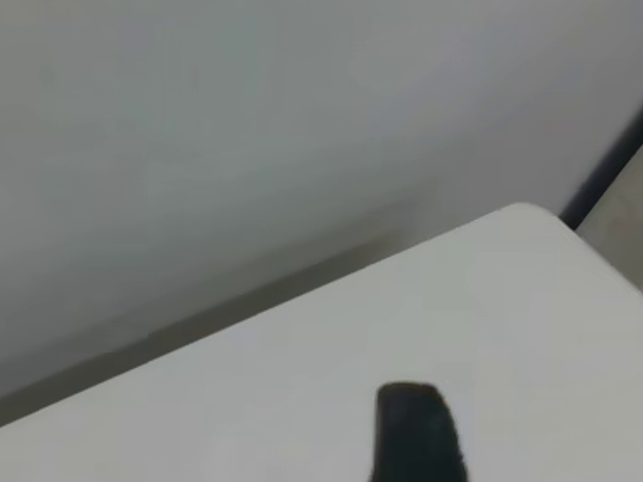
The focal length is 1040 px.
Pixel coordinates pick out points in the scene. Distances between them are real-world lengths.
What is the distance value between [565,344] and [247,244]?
0.240 meters

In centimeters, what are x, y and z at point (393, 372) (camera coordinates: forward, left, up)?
(67.6, -4.6, -8.5)

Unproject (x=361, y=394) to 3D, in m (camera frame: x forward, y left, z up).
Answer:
(0.654, -0.025, -0.096)

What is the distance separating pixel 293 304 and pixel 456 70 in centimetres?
24.5

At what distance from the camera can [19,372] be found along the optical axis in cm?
67.7

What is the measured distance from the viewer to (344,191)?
827 millimetres

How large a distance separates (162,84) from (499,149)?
20.11 inches

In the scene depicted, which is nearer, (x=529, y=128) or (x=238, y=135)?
(x=238, y=135)

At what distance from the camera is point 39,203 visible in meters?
0.564

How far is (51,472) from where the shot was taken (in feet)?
1.779

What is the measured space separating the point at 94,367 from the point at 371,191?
0.890 feet

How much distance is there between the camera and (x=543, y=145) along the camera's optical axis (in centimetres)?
108.6

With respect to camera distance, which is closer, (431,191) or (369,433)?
(369,433)

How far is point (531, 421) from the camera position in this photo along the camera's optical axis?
687 mm

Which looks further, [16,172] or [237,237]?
[237,237]

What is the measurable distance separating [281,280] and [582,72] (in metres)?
0.371

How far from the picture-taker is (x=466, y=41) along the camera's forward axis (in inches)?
30.99

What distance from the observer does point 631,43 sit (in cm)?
104.4

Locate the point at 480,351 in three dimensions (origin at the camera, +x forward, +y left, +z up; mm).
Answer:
(719, -108, -76)

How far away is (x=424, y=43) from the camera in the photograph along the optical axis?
743mm
